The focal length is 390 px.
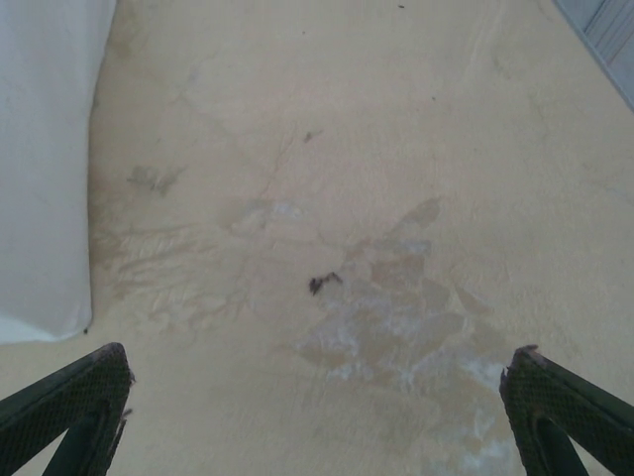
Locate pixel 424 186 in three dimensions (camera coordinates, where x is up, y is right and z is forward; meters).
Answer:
(0.029, 0.065, 0.232)

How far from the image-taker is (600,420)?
6.6 cm

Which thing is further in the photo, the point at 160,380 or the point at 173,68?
the point at 173,68

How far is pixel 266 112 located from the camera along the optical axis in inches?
10.27

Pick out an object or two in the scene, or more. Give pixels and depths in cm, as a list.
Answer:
- box (45, 169): 17.2 cm

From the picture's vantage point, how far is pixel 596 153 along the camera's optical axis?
24.4 cm

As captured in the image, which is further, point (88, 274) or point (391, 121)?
point (391, 121)

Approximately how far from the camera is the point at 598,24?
317 mm

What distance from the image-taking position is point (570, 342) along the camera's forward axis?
0.19m

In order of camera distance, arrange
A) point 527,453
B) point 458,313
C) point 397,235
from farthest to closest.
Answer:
1. point 397,235
2. point 458,313
3. point 527,453

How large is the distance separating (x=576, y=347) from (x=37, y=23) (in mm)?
304

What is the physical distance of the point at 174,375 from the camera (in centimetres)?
18.2

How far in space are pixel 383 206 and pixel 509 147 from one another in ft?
0.31

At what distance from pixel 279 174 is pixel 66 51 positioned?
5.52 inches

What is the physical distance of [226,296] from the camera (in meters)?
0.20

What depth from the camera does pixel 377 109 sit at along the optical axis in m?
0.26

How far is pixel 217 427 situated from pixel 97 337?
2.96 inches

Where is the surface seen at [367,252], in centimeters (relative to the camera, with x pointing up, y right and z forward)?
(-0.9, 2.8, 21.2)
